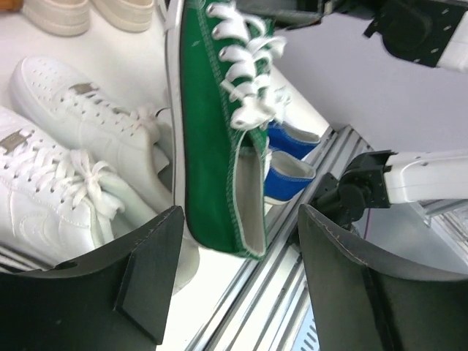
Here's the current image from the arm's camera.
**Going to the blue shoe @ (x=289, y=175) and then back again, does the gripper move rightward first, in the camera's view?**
yes

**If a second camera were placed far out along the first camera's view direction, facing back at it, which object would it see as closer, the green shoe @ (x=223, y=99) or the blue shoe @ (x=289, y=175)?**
the blue shoe

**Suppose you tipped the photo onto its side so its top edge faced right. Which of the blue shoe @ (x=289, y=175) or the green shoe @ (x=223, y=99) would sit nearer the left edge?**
the blue shoe

